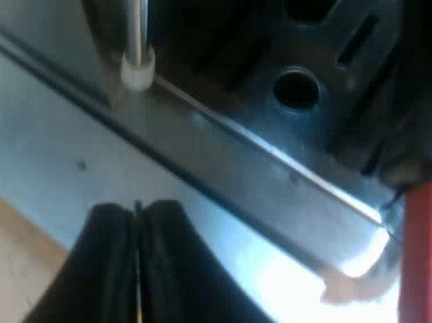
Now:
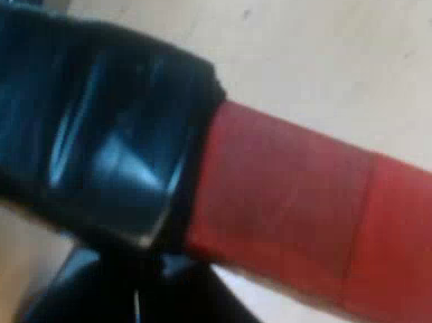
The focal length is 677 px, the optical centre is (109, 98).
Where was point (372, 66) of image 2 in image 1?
out of view
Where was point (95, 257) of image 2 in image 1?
on the gripper
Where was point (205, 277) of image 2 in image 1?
on the gripper
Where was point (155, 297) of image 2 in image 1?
on the gripper
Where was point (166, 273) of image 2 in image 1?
on the gripper
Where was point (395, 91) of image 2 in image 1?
out of view
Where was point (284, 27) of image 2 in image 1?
out of view
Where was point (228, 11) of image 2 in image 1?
out of view
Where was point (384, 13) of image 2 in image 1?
out of view
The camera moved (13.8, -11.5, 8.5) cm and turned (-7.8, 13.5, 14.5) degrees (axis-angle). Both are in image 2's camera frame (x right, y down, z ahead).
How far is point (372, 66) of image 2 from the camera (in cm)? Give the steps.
Match in image 1: out of view, so can't triangulate
Depth ≈ 28.6 cm
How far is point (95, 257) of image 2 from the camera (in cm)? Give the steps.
Match in image 1: it moves with the camera, so can't triangulate
Depth ≈ 9.6 cm
